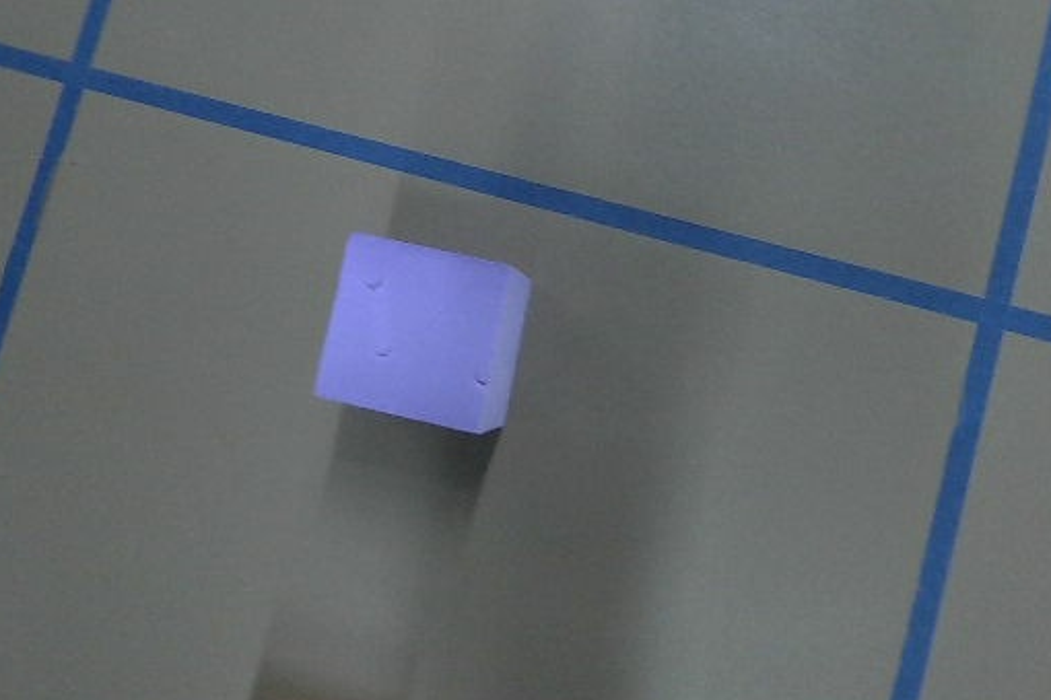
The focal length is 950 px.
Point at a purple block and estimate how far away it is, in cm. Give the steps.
Pixel: (423, 338)
Edge pixels: (406, 416), (443, 251)
Size in the image = √((443 - 406)² + (416 - 251)²) = 169 px
Physical size ≈ 5.9 cm
Distance = focal length · physical size / size in the image = 950 · 5.9 / 169 = 33.2 cm
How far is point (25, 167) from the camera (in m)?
0.423
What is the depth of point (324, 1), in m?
0.417
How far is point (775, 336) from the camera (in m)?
0.381
